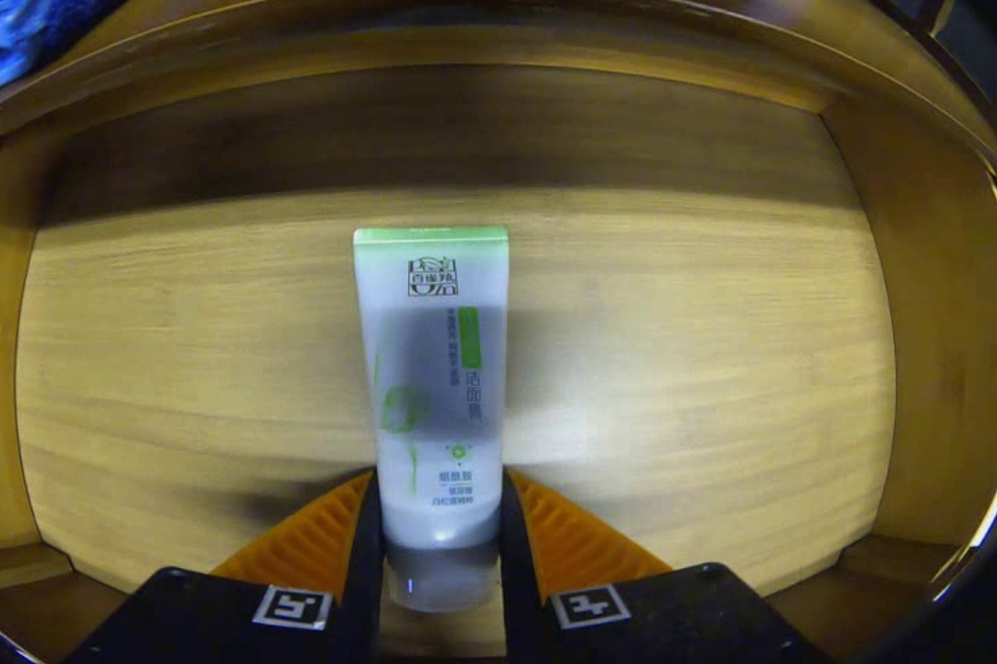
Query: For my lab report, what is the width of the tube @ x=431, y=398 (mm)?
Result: The tube @ x=431, y=398: about 35 millimetres.
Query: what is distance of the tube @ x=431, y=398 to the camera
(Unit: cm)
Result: The depth is 11.4 centimetres.
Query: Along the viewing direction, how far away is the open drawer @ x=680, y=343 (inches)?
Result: Its depth is about 6.1 inches.
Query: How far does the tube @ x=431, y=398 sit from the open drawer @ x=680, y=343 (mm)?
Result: About 104 millimetres, straight-line.
